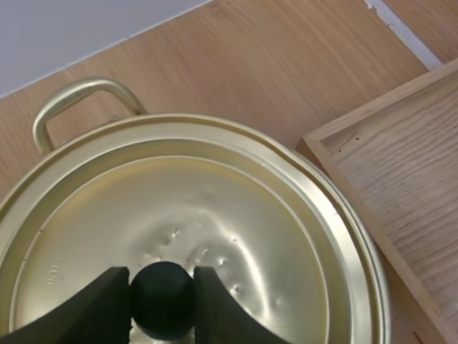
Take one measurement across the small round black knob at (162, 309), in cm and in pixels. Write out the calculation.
Real size ≈ 2.8 cm
Endpoints: (162, 262), (162, 340)
Apparent size = 340 − 262 = 78 px
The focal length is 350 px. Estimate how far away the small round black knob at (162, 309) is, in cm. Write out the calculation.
Depth = focal length × real size / apparent size = 350 × 2.8 / 78 = 12.6 cm
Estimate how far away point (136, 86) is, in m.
0.264
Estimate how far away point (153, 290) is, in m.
0.121
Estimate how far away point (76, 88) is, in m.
0.157
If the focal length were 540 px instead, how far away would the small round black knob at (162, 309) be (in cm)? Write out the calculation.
Depth = focal length × real size / apparent size = 540 × 2.8 / 78 = 19.4 cm
